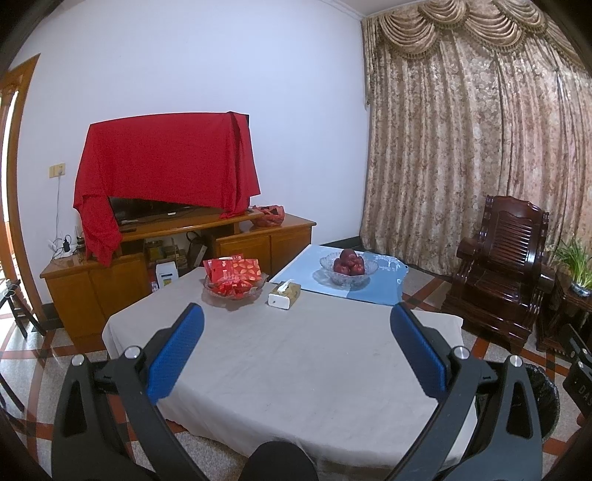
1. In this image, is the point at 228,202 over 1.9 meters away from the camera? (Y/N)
N
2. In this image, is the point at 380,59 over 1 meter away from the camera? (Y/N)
Y
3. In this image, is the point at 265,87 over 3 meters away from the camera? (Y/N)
N
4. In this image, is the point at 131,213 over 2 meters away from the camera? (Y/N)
N
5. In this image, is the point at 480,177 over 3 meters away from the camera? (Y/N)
N
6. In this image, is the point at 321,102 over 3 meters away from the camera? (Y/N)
N
